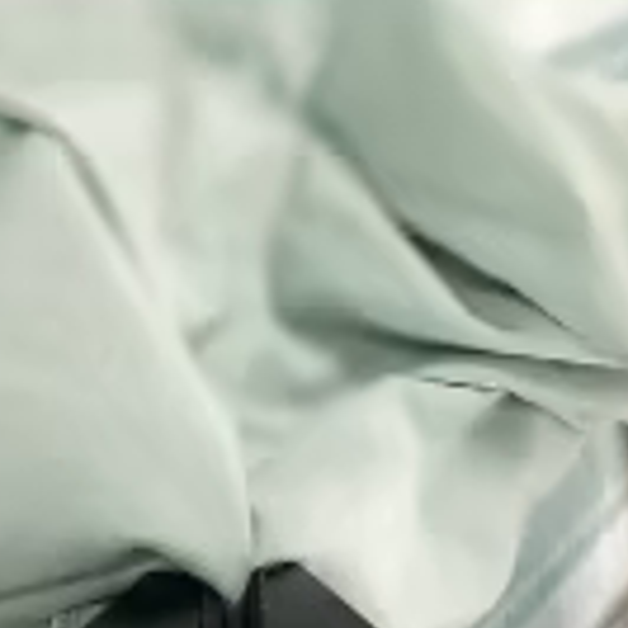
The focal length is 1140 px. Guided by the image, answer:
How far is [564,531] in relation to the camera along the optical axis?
0.606 metres

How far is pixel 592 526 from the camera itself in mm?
633

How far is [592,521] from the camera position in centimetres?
63.2

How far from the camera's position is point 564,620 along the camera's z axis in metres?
0.613

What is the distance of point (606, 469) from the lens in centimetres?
64.1

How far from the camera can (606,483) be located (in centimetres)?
64.3

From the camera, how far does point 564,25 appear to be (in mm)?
555

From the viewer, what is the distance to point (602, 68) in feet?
1.941
